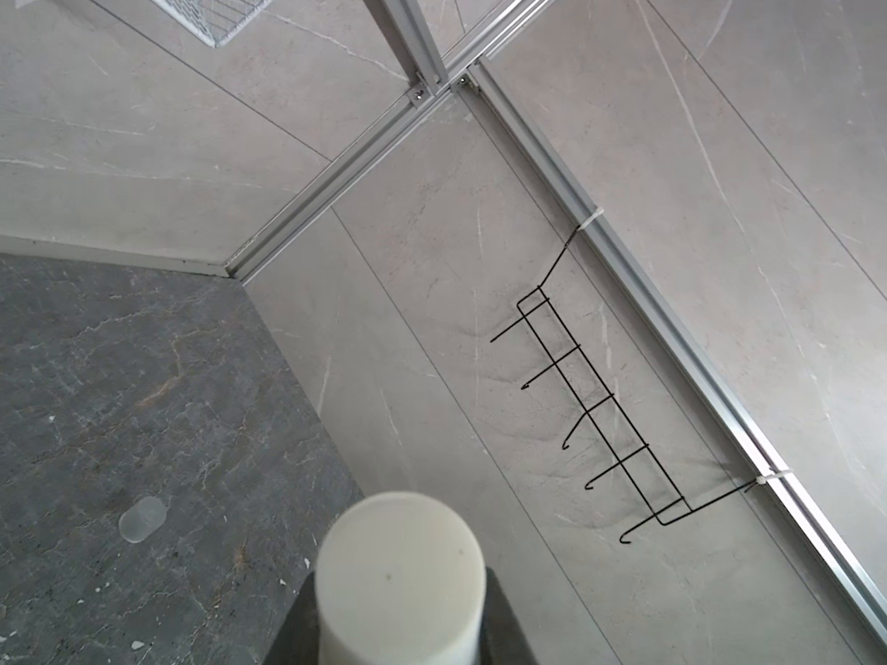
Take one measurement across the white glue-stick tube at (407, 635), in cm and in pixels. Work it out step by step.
Physical span ≈ 2.0 cm
Opposite edges: (321, 635), (478, 635)
Span in pixels = 478 - 321 = 157 px
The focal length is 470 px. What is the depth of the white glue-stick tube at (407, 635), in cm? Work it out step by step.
Depth = focal length * physical span / span in pixels = 470 * 2.0 / 157 = 6.0 cm
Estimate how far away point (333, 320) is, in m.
0.773
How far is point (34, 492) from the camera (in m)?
0.343
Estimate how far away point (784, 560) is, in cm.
60.1
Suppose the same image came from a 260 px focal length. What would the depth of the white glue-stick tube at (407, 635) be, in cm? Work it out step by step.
Depth = focal length * physical span / span in pixels = 260 * 2.0 / 157 = 3.3 cm
